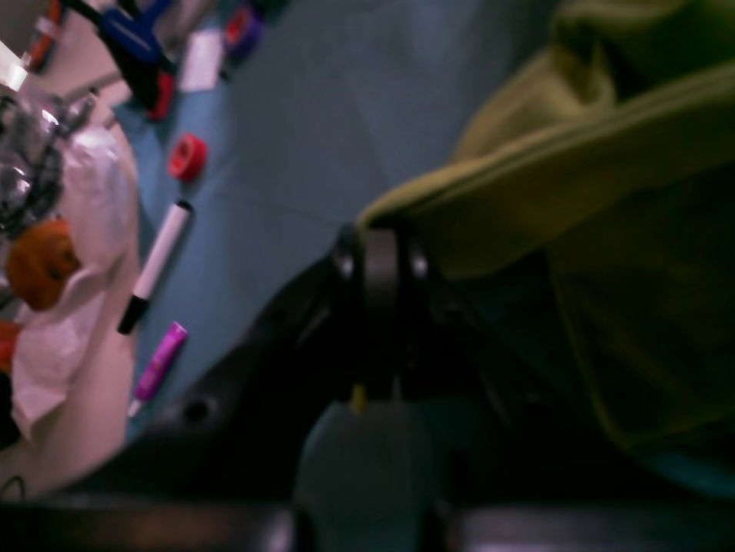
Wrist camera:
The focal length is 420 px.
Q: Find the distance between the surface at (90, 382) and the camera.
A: 46.2 cm
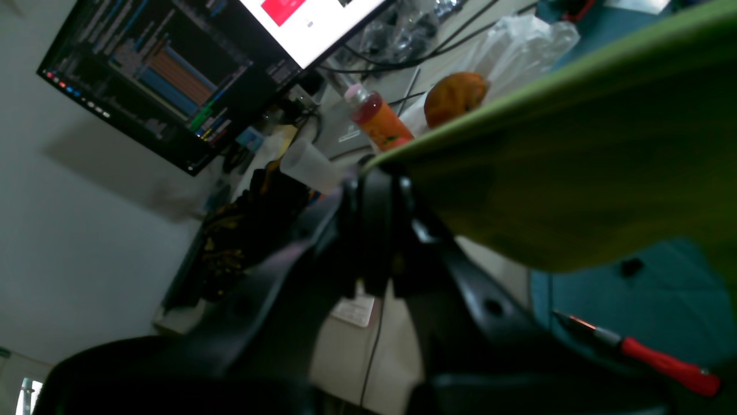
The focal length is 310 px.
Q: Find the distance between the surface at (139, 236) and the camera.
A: 119.8 cm
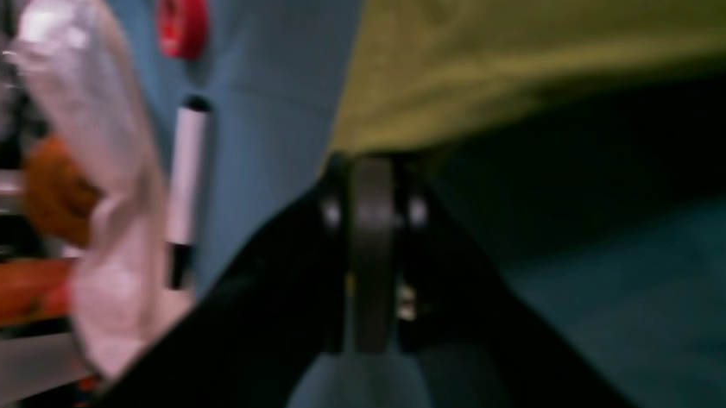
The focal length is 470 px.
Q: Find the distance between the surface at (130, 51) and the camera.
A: 40.8 cm
